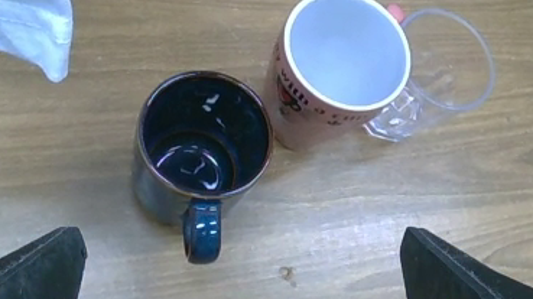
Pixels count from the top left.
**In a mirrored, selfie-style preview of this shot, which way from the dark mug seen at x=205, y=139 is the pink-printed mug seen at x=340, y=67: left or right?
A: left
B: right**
A

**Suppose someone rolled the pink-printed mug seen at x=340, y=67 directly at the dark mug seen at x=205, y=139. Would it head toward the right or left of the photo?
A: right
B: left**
B

